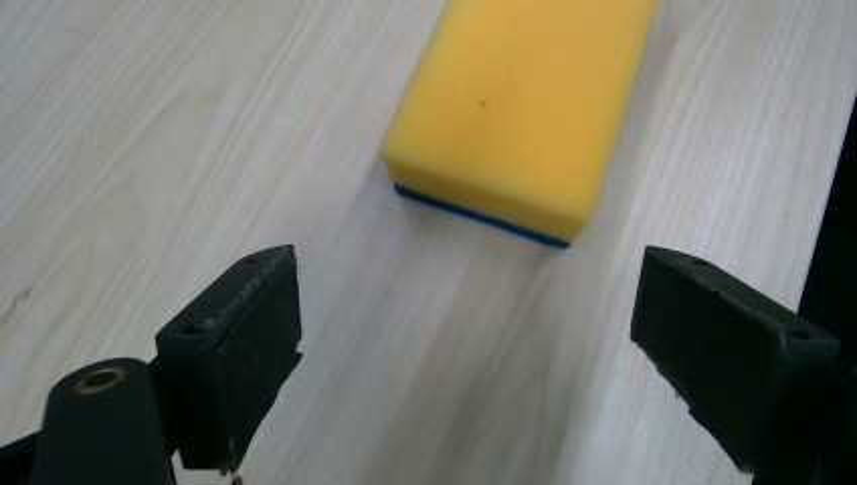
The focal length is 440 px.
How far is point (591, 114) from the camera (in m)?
0.136
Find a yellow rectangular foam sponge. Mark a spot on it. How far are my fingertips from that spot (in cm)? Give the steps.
Where the fingertips would meet: at (466, 271), depth: about 11.4 cm
Yellow rectangular foam sponge: at (502, 136), depth: about 13.6 cm
Ahead = object depth - fingertip depth = 13.6 - 11.4 = 2.2 cm
Right of the fingertips: about 1.3 cm
Down from the fingertips: about -4.0 cm
Straight-line distance = sqrt(ahead^2 + right^2 + down^2) = sqrt(2.2^2 + 1.3^2 + (-4.0)^2) = 4.7 cm
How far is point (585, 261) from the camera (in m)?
0.158
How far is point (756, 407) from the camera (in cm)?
6.6
